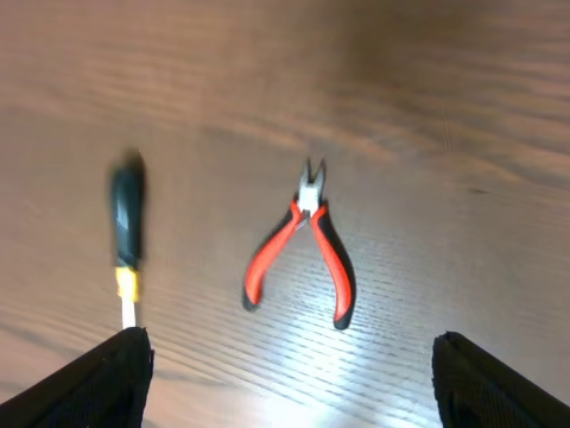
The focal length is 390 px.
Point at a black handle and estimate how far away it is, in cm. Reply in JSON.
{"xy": [128, 182], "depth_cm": 27.1}
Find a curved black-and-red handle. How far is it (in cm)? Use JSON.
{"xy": [329, 241], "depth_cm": 25.1}
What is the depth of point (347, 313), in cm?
25.2
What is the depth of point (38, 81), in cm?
29.9
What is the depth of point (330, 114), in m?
0.251
